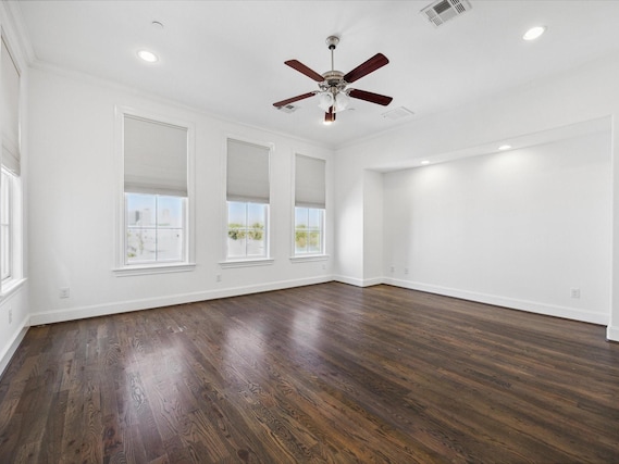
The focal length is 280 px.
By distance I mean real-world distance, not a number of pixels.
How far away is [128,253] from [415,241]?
4.98 m

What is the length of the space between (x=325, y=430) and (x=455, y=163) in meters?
4.85

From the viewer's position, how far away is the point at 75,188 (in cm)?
357

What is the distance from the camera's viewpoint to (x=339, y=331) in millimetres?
3309

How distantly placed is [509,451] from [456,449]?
0.91 ft

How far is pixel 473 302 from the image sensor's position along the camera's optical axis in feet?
15.4

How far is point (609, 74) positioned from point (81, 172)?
6274 mm

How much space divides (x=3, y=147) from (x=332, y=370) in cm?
347

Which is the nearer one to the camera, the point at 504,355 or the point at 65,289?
the point at 504,355

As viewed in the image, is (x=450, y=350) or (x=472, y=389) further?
(x=450, y=350)

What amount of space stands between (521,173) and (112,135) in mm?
5912

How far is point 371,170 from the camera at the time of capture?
5917 mm

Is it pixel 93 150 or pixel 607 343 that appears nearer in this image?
pixel 607 343

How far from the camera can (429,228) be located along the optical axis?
543 centimetres

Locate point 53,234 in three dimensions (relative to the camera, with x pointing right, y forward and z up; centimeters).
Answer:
(-312, 343, -3)

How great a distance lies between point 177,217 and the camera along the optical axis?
446 centimetres

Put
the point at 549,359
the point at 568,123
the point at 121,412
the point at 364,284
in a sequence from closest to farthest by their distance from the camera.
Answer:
the point at 121,412, the point at 549,359, the point at 568,123, the point at 364,284

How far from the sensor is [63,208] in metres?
3.50

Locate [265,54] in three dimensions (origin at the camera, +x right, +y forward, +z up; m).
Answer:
(-0.47, 3.05, 1.92)

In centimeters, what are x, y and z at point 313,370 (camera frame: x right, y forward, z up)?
(4, 240, -118)

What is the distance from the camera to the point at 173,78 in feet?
11.8

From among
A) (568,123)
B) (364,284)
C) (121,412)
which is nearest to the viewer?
(121,412)

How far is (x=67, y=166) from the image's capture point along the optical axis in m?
3.52
